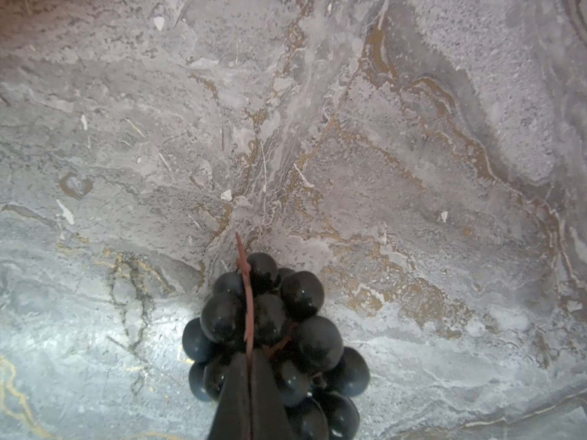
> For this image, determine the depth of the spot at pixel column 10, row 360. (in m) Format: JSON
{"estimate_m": 0.109}
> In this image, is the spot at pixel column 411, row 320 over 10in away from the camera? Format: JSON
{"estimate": false}
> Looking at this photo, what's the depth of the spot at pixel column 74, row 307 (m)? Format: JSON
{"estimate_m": 0.118}
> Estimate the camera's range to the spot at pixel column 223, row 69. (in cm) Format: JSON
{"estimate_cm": 13.3}
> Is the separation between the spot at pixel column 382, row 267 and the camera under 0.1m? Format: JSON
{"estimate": false}
